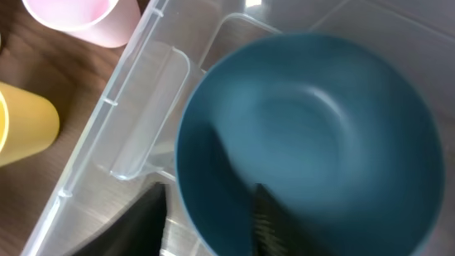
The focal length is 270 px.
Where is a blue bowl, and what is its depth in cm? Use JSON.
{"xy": [306, 123], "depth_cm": 21.9}
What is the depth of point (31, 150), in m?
0.229
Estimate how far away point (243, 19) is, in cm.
25.9
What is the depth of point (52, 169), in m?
0.266
